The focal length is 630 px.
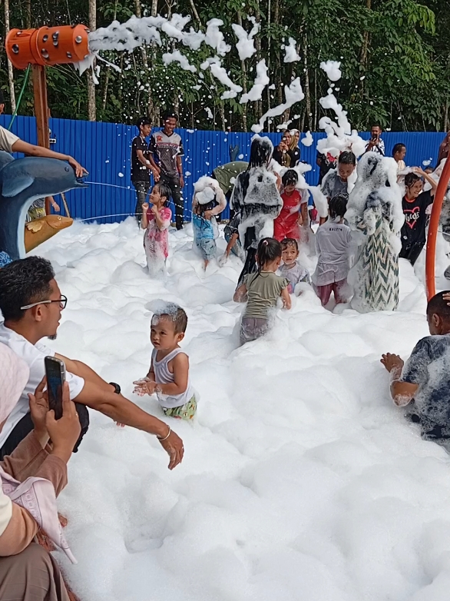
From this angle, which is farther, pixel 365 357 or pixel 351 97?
pixel 351 97

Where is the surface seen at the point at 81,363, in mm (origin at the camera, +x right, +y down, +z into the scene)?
(-632, 278, 2756)

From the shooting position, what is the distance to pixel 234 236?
713 cm

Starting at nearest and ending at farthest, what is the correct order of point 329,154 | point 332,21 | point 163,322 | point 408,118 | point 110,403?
point 110,403, point 163,322, point 329,154, point 332,21, point 408,118

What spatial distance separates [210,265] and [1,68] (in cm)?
923

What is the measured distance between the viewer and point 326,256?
563cm

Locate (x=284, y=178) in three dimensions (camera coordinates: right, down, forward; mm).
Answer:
(638, -1305, 6730)

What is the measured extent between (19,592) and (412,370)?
2230 millimetres

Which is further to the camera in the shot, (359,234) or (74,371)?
(359,234)

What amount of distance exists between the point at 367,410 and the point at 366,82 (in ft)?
49.2

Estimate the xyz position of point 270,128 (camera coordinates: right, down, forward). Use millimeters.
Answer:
(1238, -4649, 17000)

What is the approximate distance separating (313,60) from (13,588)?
15.9 m

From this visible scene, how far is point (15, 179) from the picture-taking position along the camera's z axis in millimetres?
4871

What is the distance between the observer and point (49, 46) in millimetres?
6379

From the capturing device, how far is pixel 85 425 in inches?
109

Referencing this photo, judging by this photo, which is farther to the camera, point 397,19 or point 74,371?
point 397,19

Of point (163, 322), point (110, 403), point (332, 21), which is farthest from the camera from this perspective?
point (332, 21)

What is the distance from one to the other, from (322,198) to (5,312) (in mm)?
5223

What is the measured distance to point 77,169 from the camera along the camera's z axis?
5152mm

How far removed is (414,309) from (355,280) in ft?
1.98

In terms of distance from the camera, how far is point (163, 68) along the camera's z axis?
42.6ft

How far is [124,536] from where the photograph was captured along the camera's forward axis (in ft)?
8.41

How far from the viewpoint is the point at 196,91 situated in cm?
1397
